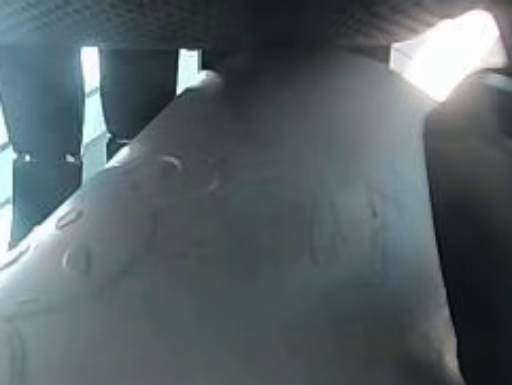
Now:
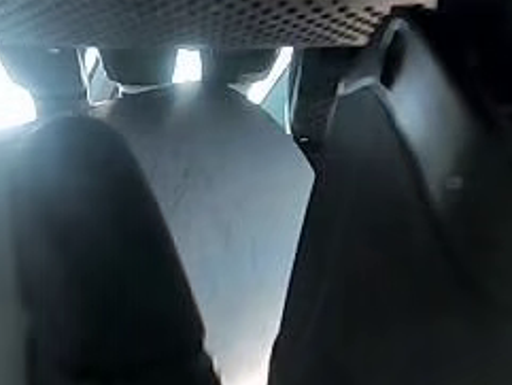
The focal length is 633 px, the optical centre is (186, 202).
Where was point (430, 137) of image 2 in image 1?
moved
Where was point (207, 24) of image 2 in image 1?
on the gripper
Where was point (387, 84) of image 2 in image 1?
on the gripper
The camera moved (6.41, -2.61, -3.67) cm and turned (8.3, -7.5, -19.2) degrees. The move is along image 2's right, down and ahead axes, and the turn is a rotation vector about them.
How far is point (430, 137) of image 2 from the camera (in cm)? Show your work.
Same point in image 1: it moved, so can't triangulate
Estimated depth: about 5.3 cm
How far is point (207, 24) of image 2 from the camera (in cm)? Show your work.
Same point in image 1: it moves with the camera, so can't triangulate
Estimated depth: about 7.8 cm
